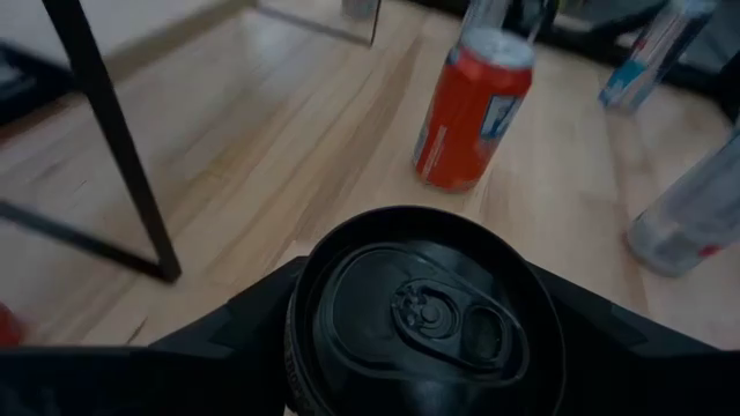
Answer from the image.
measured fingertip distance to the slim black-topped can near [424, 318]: 3.3 centimeters.
